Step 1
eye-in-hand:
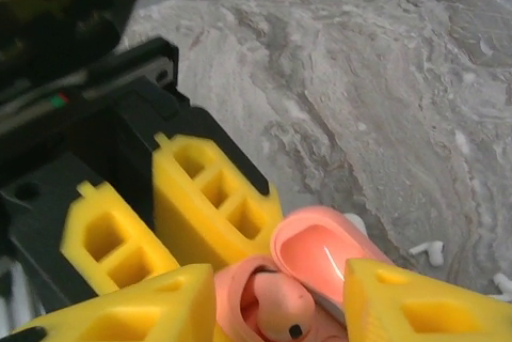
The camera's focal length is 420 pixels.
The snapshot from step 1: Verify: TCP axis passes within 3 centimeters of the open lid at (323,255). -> yes
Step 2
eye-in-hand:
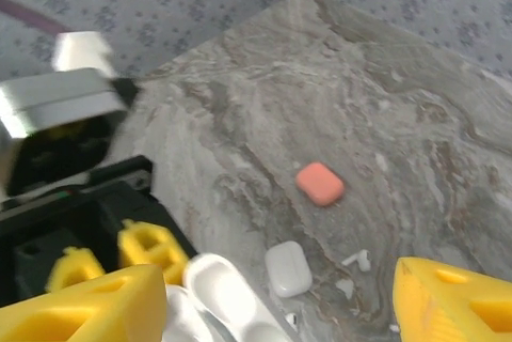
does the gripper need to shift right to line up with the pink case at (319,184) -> yes
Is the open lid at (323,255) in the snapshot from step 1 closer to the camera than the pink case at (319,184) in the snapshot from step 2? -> yes
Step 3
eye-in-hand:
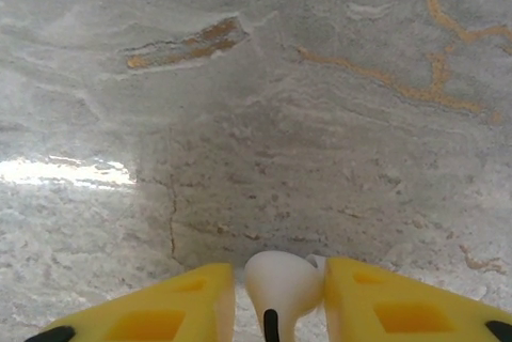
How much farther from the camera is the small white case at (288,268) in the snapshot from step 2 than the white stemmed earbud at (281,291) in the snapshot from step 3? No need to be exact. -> 36 centimeters
